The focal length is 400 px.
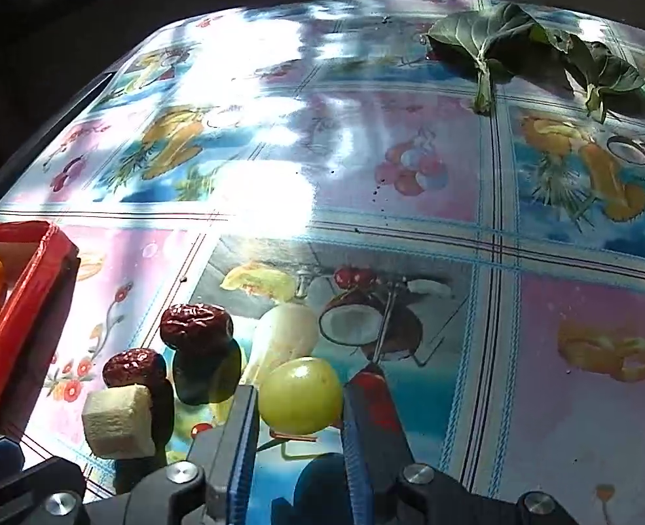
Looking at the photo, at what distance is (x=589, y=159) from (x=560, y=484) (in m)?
0.183

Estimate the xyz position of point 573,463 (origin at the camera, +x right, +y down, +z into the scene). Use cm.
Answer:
(8.9, 6.6, 10.7)

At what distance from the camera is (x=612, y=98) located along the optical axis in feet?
0.780

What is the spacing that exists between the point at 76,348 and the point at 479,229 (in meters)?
0.207

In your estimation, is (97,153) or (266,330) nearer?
(266,330)

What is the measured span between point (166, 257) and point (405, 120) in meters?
0.165

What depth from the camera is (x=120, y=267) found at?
0.673ft

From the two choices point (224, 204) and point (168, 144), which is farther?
point (168, 144)

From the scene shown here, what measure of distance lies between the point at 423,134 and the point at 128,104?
308 mm

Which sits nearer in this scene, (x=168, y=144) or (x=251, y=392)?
(x=251, y=392)

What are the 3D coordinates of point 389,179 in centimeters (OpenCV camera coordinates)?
(3.6, -4.4, 20.8)

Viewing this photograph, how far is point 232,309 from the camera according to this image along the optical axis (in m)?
0.173

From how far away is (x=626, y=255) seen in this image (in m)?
0.153

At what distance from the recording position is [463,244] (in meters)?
0.173

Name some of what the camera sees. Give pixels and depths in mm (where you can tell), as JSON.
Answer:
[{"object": "table", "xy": [629, 455]}, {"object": "green grape", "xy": [302, 396], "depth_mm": 107}]

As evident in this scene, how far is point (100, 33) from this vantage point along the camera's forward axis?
1218mm

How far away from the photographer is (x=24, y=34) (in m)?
1.250

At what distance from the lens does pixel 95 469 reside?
0.133 meters
